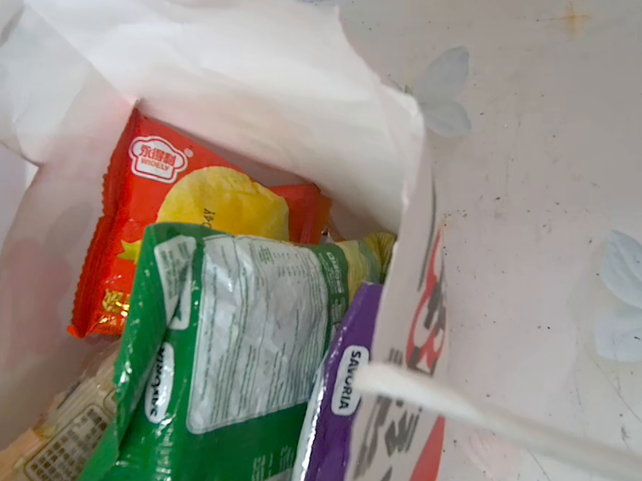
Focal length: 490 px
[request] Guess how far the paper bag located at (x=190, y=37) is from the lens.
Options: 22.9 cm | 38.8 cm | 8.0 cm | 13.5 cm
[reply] 13.5 cm
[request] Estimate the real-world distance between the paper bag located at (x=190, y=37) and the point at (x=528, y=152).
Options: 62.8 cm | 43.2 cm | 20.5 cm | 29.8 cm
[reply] 29.8 cm
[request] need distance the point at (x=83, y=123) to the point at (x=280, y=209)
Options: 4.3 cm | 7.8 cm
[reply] 7.8 cm
